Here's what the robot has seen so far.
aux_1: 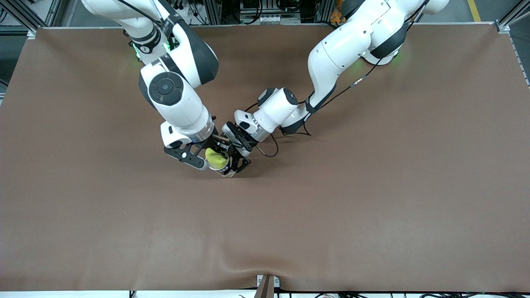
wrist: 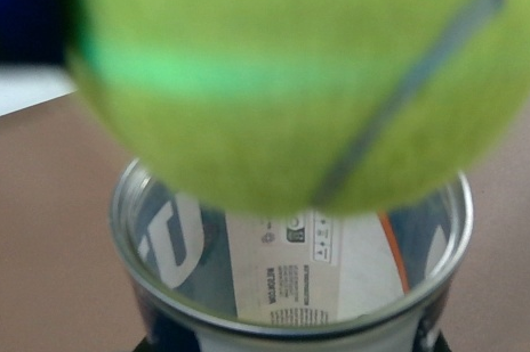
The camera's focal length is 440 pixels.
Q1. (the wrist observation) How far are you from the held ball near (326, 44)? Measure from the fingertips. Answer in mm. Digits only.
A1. 128

